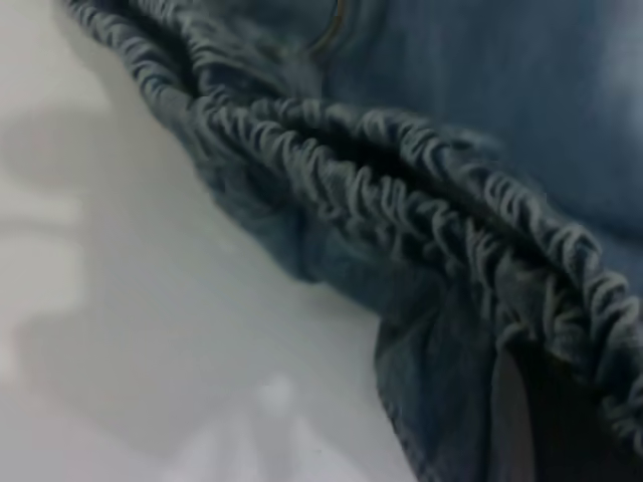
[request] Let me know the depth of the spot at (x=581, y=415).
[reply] 10.0 cm
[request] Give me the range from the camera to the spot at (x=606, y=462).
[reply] 8.7 cm
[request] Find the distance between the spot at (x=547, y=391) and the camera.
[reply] 10.6 cm
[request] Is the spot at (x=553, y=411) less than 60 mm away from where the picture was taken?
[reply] No
